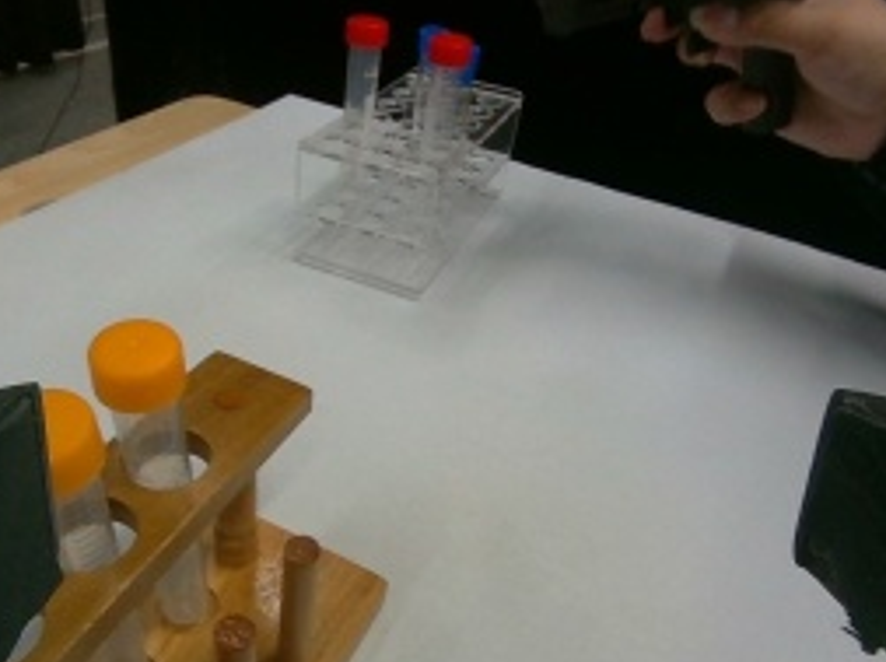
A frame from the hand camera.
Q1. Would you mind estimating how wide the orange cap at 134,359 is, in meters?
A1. Something like 0.020 m.

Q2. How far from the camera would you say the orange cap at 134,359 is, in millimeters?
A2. It's roughly 166 mm from the lens.

